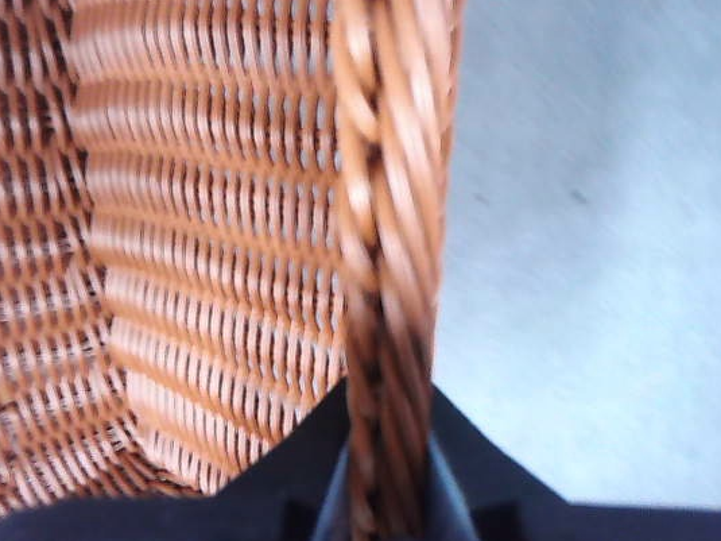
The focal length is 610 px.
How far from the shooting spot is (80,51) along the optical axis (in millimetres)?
234

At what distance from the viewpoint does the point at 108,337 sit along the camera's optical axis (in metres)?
0.254

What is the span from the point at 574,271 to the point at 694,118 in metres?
0.105

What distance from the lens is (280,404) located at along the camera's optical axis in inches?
7.86

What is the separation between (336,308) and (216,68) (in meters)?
0.085

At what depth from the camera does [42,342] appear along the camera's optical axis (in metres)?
0.244

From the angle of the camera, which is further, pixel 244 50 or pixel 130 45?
pixel 130 45

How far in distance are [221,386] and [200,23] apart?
4.74 inches

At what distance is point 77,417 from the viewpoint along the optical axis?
0.249 metres

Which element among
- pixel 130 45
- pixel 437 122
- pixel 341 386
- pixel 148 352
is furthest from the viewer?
pixel 148 352

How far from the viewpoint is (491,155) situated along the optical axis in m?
0.343

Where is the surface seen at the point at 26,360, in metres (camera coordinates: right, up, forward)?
(-0.128, -0.035, 0.241)

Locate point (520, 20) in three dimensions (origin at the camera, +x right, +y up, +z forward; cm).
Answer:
(9.0, 14.0, 33.7)

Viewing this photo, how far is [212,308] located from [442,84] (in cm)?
15.0

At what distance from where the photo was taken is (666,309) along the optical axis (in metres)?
0.333

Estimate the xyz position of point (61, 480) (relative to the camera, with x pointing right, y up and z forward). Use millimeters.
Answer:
(-115, -81, 243)

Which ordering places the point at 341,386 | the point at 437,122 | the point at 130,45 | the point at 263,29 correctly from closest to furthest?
the point at 437,122, the point at 341,386, the point at 263,29, the point at 130,45

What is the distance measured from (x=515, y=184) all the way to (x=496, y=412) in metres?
0.133

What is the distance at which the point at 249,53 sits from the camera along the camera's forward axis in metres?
0.184

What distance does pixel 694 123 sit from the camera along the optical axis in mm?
325

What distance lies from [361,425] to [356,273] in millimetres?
25

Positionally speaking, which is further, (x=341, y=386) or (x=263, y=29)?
(x=263, y=29)

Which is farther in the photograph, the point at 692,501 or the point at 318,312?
the point at 692,501
